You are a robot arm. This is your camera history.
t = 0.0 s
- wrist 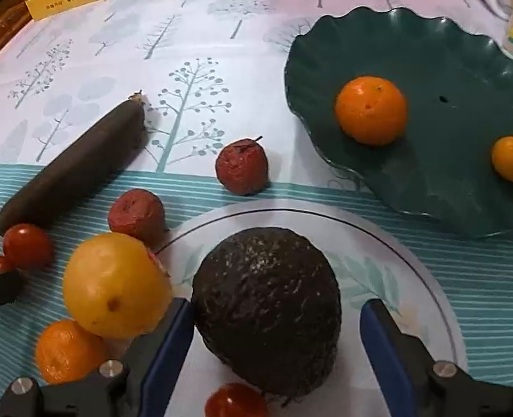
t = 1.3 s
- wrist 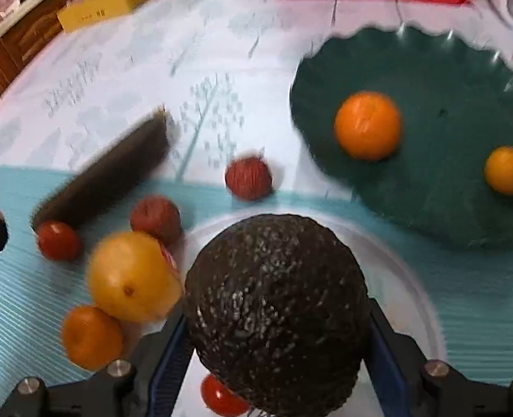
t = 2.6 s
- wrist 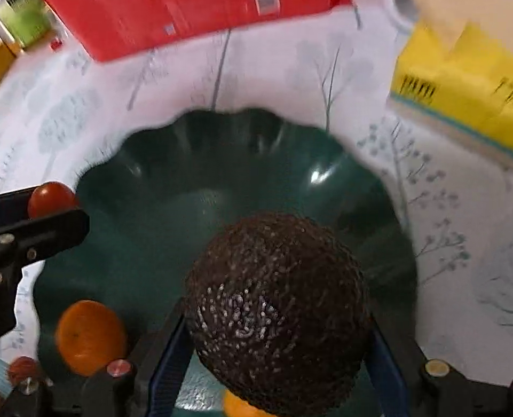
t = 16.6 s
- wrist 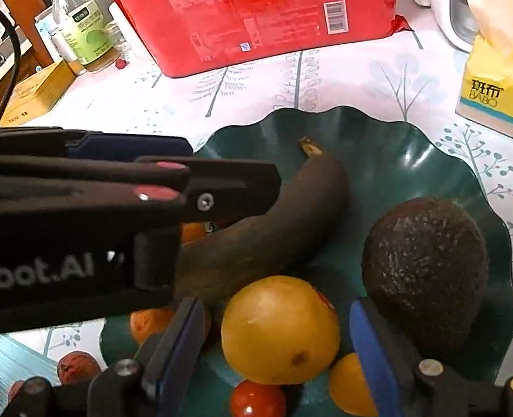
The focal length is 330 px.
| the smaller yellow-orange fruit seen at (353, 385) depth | 11.8 cm |
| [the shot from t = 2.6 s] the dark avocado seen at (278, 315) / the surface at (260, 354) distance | 1.2 cm |
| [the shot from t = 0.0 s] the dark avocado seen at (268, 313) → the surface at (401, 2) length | 39.2 cm |
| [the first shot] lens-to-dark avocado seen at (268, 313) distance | 10.4 cm |
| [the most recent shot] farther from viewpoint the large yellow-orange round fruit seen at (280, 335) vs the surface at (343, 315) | the surface at (343, 315) |
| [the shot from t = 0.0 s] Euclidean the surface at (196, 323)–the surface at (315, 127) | 12.4 cm |
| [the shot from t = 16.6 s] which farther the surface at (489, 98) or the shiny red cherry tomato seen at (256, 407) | the surface at (489, 98) |
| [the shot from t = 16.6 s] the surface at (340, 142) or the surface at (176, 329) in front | the surface at (176, 329) |
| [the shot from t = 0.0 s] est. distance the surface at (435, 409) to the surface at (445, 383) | 0.8 cm |
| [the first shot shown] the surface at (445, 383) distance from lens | 6.3 cm |
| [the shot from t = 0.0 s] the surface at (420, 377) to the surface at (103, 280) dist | 12.1 cm |
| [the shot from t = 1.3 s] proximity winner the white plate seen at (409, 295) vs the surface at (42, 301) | the white plate seen at (409, 295) |
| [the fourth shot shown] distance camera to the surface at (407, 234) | 12.1 cm |
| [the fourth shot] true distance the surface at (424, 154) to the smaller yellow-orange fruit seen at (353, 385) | 13.8 cm |
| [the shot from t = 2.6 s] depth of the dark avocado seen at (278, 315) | 8.3 cm |
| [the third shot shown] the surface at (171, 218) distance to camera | 20.8 cm |
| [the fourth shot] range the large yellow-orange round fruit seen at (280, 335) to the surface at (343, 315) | 5.3 cm |
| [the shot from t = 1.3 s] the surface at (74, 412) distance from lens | 6.1 cm |
